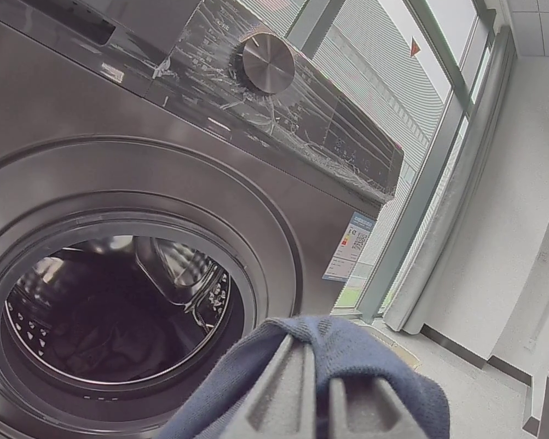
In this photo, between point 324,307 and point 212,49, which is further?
point 324,307

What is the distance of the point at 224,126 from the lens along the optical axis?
0.825ft

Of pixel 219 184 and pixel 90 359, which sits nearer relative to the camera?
pixel 219 184

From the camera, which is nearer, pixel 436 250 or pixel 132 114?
pixel 132 114

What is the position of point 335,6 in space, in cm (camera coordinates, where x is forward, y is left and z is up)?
(92.6, -22.9, 85.4)

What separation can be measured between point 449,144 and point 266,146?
2.159 m

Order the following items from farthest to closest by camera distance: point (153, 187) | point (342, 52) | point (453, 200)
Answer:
point (453, 200) → point (342, 52) → point (153, 187)

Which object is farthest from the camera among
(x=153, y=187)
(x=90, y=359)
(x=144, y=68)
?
(x=90, y=359)

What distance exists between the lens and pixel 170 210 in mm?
269

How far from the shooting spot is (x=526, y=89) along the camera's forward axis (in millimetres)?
1829

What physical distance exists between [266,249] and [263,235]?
2.1 centimetres

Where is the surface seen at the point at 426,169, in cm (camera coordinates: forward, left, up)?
(193.7, -114.7, 35.9)

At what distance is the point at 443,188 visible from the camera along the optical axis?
199.8cm

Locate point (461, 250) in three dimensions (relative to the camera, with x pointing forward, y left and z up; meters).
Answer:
(2.128, -1.577, -0.314)

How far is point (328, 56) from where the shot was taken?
1126 millimetres

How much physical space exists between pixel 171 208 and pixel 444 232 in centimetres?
219.6

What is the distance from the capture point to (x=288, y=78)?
0.251 metres

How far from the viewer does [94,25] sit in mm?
167

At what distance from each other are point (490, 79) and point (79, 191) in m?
2.783

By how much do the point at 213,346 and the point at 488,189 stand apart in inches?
99.84

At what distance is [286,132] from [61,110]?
0.205 m

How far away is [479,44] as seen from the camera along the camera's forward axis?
5.662ft

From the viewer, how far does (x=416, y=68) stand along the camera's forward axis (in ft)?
4.948
